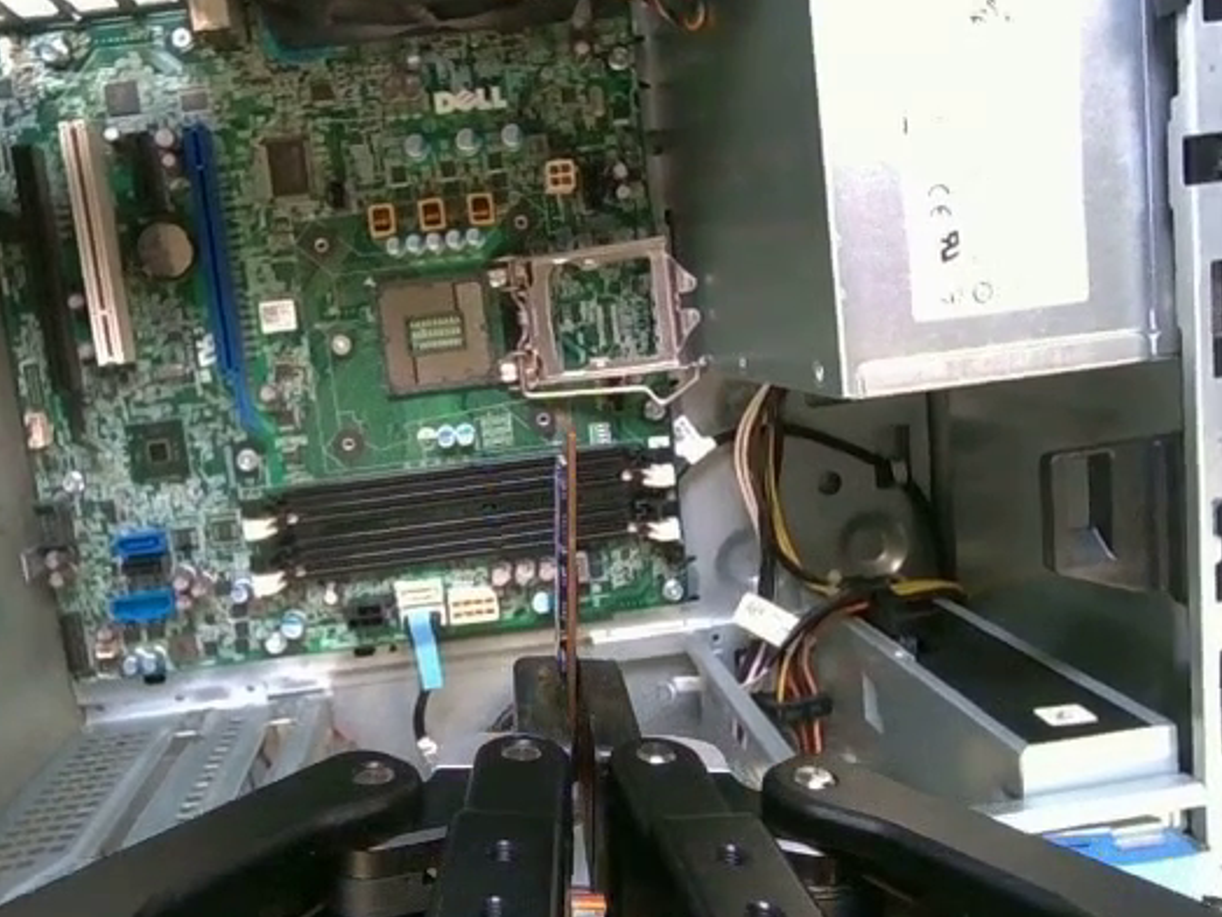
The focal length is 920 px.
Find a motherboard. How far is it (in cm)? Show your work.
Position in the image: (322, 292)
Edge pixels: (15, 365), (684, 279)
Span in the image = sqrt((684 - 15)**2 + (365 - 279)**2) = 675 px
True span ~ 25.0 cm
Distance from the camera = focal length * true span / span in the image = 920 * 25.0 / 675 = 34.1 cm
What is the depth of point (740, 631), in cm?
37.4
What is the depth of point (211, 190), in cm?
33.1
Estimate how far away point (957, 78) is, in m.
0.21
